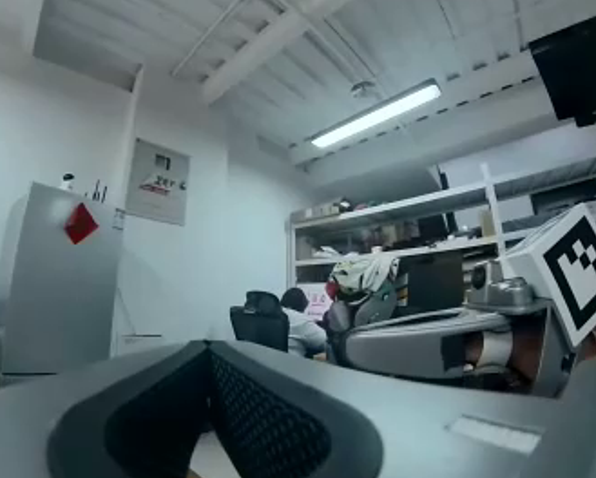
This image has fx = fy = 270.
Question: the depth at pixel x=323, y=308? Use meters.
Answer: 2.57

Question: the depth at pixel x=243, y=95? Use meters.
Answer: 2.41

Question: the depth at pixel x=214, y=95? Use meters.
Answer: 2.13

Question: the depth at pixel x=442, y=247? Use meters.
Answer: 2.30

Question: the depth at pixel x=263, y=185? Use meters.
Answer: 3.05

